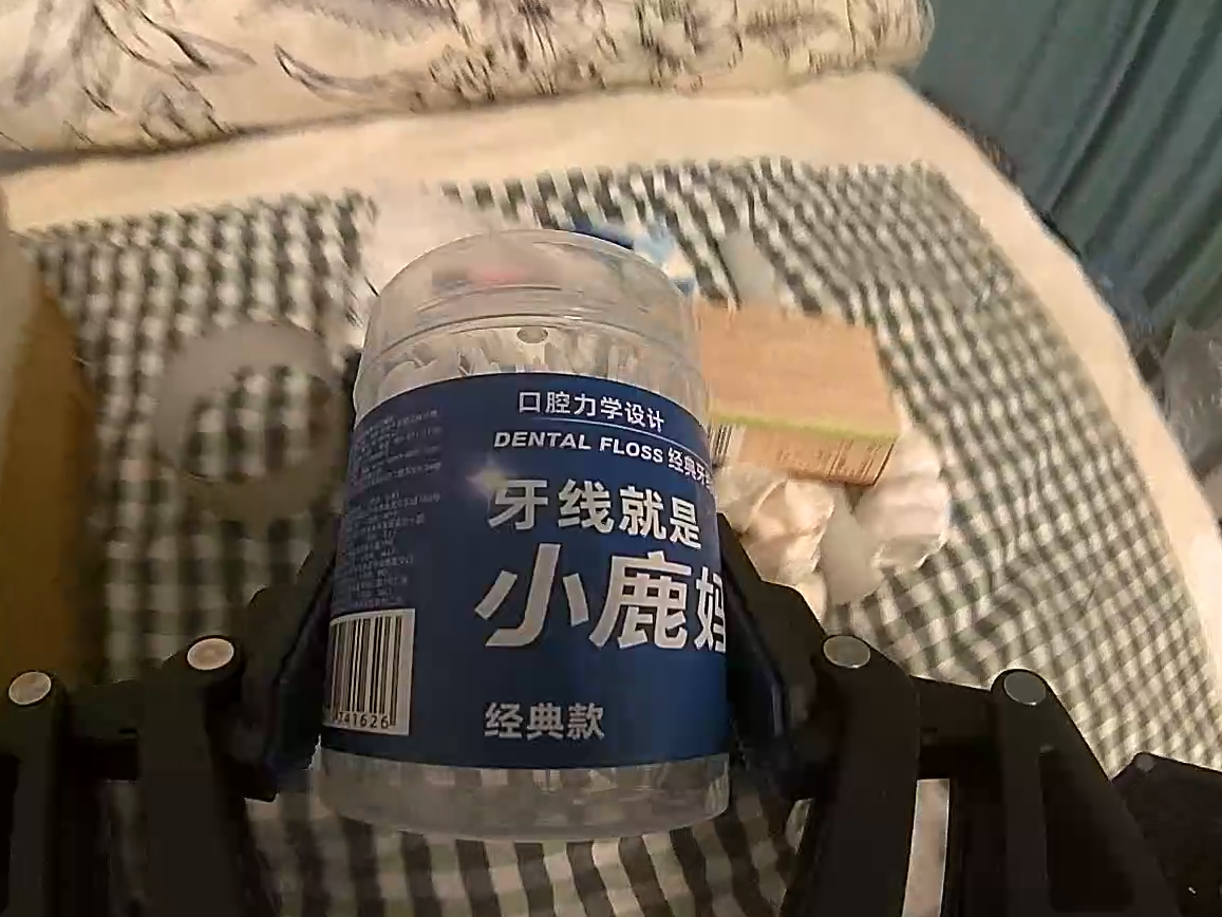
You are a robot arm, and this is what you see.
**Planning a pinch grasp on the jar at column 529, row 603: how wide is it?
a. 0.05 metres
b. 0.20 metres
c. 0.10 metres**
a

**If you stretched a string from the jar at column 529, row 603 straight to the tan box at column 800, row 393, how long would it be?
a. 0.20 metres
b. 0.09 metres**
a

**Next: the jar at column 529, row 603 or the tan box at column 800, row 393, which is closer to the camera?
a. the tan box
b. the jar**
b

